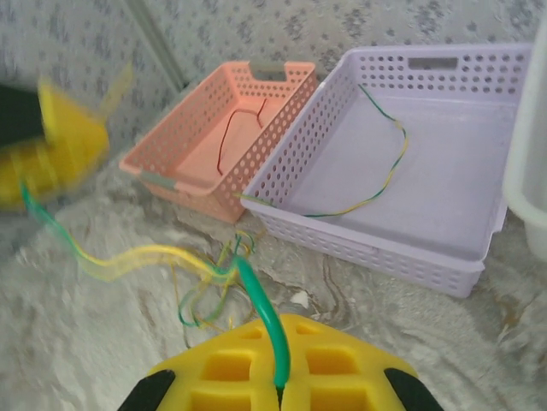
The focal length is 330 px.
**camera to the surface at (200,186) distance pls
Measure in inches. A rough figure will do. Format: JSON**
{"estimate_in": 22}

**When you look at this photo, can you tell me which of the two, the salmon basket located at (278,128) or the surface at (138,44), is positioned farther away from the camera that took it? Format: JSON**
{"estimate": "surface at (138,44)"}

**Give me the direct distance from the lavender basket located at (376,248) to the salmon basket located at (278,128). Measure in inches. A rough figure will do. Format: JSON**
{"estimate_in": 10}

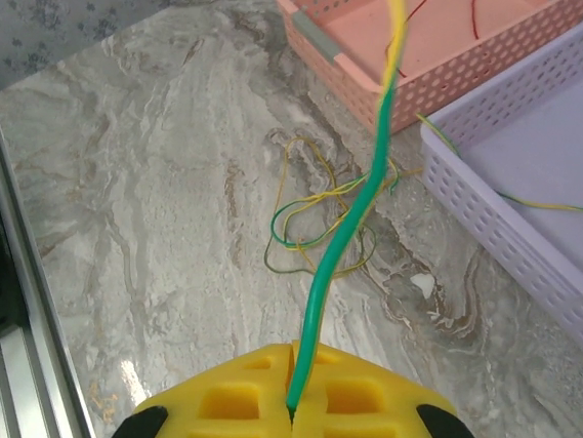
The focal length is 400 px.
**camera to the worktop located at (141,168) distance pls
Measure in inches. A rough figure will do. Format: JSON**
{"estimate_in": 17}

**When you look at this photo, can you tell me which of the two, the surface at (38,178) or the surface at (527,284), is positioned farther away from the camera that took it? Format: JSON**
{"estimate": "surface at (38,178)"}

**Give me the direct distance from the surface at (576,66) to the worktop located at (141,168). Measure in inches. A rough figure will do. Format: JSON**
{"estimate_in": 18}

